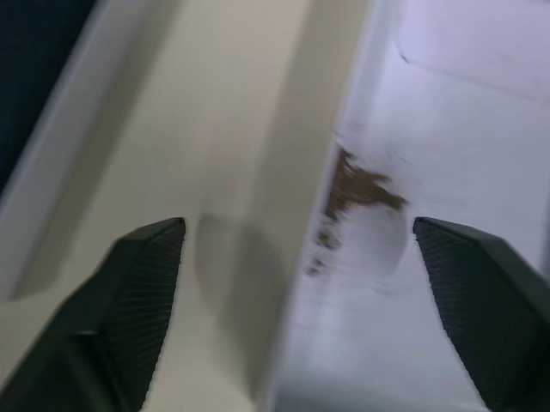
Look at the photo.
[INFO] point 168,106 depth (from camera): 0.12 meters
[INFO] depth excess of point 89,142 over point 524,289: 0.06 meters
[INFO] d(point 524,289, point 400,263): 0.05 meters
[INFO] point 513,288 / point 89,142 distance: 0.13 meters
